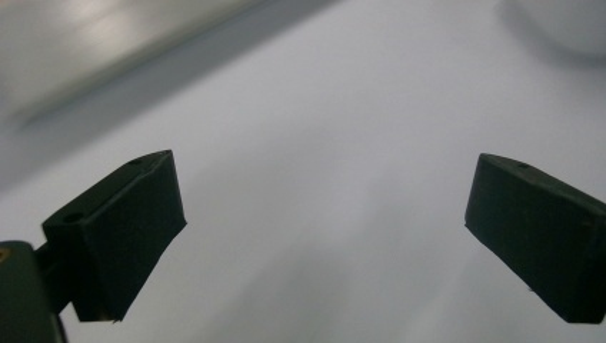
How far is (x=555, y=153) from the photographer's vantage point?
0.163 m

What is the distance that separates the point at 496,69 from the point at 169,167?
214mm

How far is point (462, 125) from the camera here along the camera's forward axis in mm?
179

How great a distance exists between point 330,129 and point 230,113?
2.55 inches

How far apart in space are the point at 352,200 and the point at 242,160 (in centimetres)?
6.5

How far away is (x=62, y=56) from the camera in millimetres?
219

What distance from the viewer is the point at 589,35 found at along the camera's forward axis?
21.8 centimetres

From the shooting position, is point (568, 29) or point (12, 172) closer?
point (12, 172)

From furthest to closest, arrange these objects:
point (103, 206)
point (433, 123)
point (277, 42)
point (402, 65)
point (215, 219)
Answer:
point (277, 42)
point (402, 65)
point (433, 123)
point (215, 219)
point (103, 206)

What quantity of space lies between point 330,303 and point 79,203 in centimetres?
10.0

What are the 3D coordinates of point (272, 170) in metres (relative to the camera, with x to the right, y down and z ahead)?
(-0.017, -0.001, 0.170)

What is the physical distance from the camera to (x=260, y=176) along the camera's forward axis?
16.9 cm

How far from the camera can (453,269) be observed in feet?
0.440

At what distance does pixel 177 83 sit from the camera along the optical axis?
0.217 m

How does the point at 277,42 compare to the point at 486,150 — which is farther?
the point at 277,42

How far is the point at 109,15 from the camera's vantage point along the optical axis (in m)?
0.246

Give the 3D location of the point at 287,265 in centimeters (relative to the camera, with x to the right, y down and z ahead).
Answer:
(-0.7, 4.2, 14.1)
